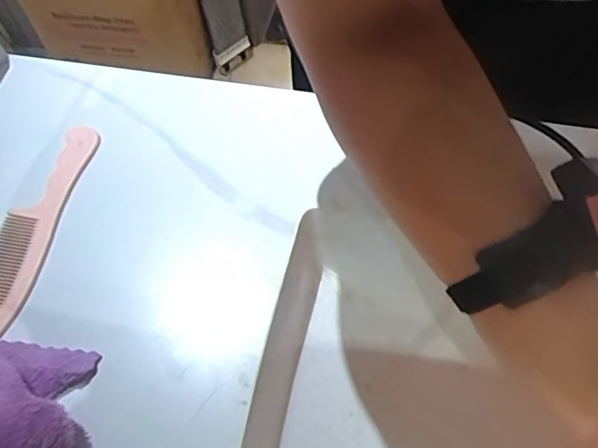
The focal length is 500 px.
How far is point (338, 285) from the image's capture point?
1.591 ft

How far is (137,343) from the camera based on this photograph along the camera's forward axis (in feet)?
1.27

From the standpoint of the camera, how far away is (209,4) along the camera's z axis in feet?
4.60

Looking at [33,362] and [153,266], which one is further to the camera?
[153,266]

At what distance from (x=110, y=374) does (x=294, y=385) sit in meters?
0.15

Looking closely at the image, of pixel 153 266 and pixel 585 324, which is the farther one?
pixel 153 266

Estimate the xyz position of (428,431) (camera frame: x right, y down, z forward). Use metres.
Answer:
(0.118, 0.190, 0.464)

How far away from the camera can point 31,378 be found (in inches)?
14.18

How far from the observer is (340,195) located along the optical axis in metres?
0.44

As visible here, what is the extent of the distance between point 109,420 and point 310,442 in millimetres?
164

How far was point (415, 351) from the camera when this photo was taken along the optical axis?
489mm

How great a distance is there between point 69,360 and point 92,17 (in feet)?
3.97

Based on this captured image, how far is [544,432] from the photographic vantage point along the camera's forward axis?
1.569 ft

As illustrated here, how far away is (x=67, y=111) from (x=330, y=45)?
1.076 feet

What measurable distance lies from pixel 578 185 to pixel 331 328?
0.839 ft

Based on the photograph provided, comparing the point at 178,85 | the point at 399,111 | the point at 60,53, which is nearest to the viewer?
the point at 399,111

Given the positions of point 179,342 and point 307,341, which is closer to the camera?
point 179,342

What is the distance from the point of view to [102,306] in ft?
1.35

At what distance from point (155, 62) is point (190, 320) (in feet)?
3.78

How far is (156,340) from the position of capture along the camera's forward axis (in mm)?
391

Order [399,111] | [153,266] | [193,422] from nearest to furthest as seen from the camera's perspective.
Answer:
[399,111] → [193,422] → [153,266]

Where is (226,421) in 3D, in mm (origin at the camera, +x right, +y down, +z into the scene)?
(-52, 141, 357)

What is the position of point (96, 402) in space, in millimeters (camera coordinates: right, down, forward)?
(-148, 131, 366)
